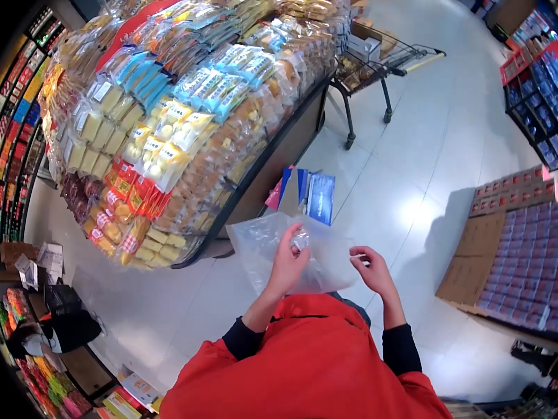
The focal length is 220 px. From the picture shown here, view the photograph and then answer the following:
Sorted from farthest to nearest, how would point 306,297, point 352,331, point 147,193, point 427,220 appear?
point 427,220 > point 306,297 > point 147,193 > point 352,331

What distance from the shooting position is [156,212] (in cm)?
56.6

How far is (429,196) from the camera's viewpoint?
1529 mm

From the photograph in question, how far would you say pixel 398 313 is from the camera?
1.335 ft

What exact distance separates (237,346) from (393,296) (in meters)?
0.390

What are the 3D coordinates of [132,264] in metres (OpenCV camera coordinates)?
(-0.502, 0.183, 0.588)

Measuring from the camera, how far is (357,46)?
980mm

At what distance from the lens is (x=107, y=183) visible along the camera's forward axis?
54.6 centimetres

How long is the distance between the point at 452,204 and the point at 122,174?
89.22 inches

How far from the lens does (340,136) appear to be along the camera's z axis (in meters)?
1.589

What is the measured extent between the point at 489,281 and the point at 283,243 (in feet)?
5.004

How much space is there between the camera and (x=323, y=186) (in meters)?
1.174

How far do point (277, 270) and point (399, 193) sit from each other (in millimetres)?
1570

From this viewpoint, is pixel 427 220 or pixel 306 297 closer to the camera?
pixel 306 297

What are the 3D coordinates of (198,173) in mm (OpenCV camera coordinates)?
(-244, -106, 612)

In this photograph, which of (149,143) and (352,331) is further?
(149,143)

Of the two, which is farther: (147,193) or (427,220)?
(427,220)

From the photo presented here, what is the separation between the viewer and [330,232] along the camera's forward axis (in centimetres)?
160.9

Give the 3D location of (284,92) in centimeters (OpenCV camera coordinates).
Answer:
(1.3, -41.6, 68.7)

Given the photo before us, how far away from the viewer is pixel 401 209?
1.573 meters

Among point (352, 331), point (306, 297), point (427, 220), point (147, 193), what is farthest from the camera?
point (427, 220)

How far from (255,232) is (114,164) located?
1.767 feet

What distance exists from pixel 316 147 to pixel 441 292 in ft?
5.225
